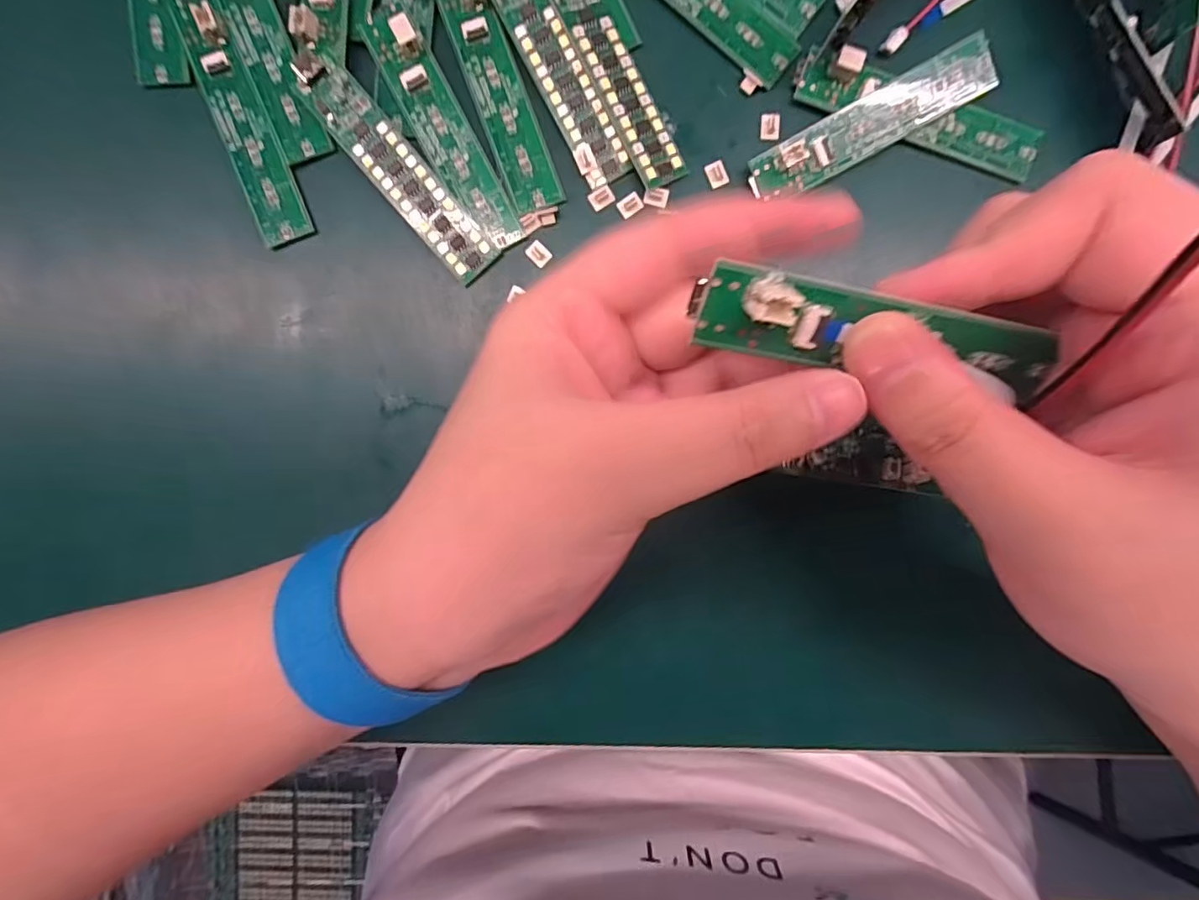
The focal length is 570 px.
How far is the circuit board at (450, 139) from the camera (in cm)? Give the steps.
Edge pixels: (401, 0), (500, 249)
True size ≈ 8.7 cm
Size in pixels = √((500 − 401)² + (249 − 0)²) = 268 px
Distance from the camera = focal length × true size ÷ size in pixels = 570 × 8.7 ÷ 268 = 18.5 cm
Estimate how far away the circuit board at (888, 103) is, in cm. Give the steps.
Edge pixels: (752, 189), (992, 56)
True size ≈ 9.1 cm
Size in pixels = √((992 − 752)² + (189 − 56)²) = 274 px
Distance from the camera = focal length × true size ÷ size in pixels = 570 × 9.1 ÷ 274 = 18.9 cm
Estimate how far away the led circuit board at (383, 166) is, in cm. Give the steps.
Edge pixels: (296, 55), (483, 271)
True size ≈ 9.4 cm
Size in pixels = √((483 − 296)² + (271 − 55)²) = 286 px
Distance from the camera = focal length × true size ÷ size in pixels = 570 × 9.4 ÷ 286 = 18.7 cm
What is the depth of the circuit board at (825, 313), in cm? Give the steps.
Edge pixels: (692, 299), (1055, 366)
True size ≈ 7.6 cm
Size in pixels = √((1055 − 692)² + (366 − 299)²) = 369 px
Distance from the camera = focal length × true size ÷ size in pixels = 570 × 7.6 ÷ 369 = 11.7 cm
